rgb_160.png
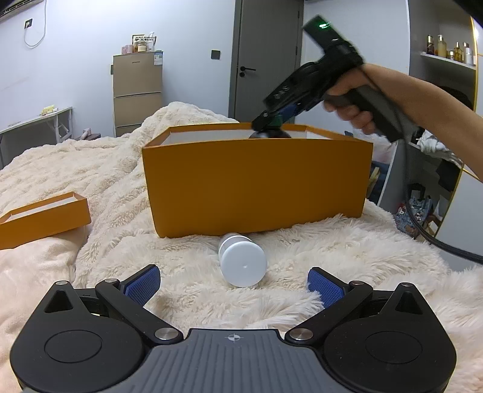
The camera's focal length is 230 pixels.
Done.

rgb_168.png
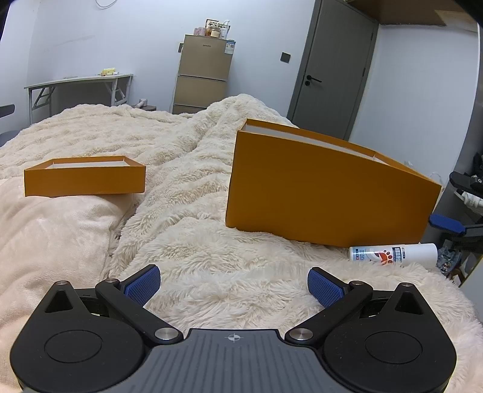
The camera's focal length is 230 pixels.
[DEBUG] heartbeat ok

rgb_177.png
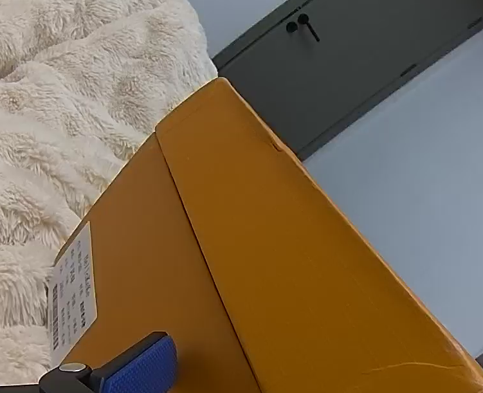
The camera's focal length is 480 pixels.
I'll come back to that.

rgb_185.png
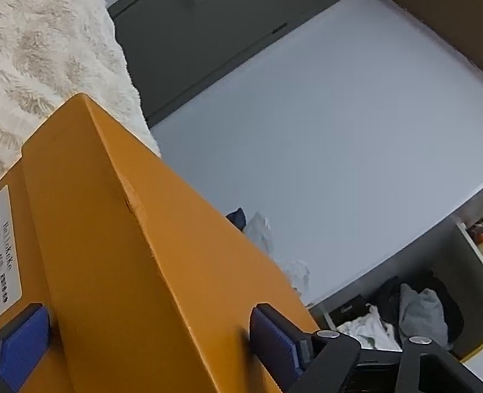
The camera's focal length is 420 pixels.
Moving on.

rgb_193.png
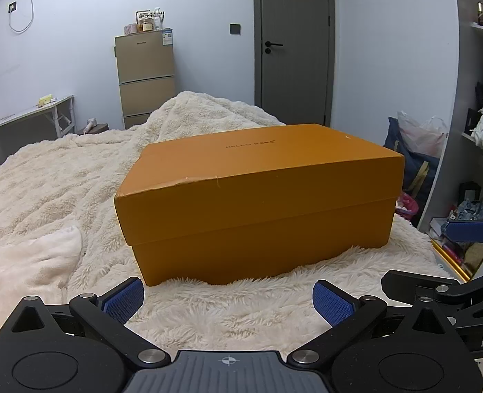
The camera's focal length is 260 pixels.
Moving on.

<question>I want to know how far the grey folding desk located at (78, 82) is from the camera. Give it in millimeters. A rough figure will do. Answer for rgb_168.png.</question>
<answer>About 1258 millimetres</answer>
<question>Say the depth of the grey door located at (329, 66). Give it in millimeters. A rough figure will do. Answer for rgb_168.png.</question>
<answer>About 1737 millimetres</answer>
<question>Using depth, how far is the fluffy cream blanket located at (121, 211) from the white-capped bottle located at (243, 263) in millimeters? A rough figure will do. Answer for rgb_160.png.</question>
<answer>About 268 millimetres</answer>
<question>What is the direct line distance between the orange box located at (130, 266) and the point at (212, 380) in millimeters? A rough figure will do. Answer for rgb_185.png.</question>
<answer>About 47 millimetres</answer>
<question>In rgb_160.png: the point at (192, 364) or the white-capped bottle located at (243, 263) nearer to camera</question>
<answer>The point at (192, 364)</answer>
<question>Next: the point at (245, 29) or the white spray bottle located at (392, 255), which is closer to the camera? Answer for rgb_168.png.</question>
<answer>The white spray bottle located at (392, 255)</answer>
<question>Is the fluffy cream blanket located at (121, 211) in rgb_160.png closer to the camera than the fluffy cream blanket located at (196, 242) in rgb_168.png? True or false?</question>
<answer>False</answer>
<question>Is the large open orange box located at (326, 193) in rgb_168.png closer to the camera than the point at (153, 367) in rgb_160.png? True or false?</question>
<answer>False</answer>
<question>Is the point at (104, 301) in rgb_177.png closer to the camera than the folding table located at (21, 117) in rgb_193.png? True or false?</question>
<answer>True</answer>
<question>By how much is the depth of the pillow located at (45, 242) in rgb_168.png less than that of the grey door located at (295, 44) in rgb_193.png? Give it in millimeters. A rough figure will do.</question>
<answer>1783 millimetres</answer>
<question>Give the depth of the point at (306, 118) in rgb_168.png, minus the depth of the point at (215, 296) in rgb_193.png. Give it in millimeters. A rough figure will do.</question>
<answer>1861 millimetres</answer>
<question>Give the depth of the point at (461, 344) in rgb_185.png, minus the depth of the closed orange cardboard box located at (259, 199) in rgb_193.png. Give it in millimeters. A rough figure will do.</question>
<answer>1105 millimetres</answer>
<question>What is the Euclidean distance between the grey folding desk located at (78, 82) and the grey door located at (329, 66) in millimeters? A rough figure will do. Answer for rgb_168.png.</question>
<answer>About 2285 millimetres</answer>
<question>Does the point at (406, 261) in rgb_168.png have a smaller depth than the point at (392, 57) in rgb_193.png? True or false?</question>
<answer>True</answer>
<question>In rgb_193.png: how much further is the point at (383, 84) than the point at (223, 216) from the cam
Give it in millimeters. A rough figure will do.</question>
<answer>About 1437 millimetres</answer>
